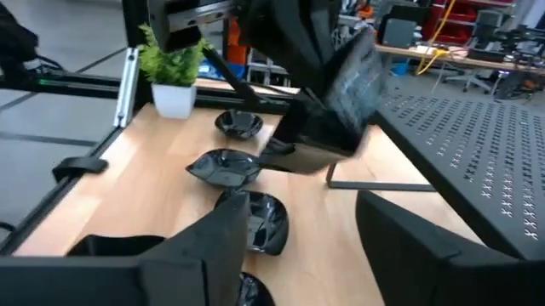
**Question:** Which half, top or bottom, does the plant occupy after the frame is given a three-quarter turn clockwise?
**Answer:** Bottom.

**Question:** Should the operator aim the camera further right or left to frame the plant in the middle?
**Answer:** Left.

